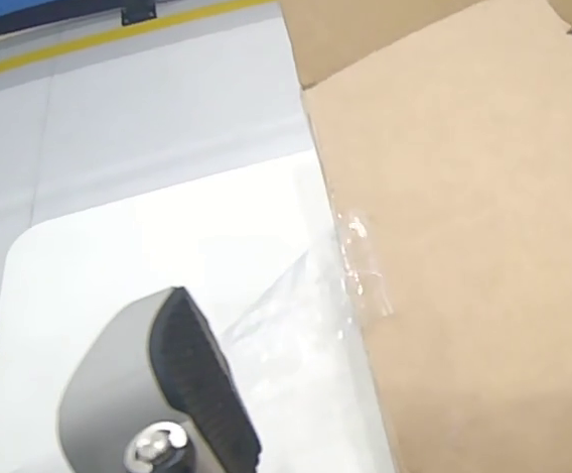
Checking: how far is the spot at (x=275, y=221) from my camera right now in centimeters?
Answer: 42.8
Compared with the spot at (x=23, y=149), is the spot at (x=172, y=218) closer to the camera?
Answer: Yes
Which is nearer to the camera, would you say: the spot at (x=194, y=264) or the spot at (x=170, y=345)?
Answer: spot at (x=170, y=345)
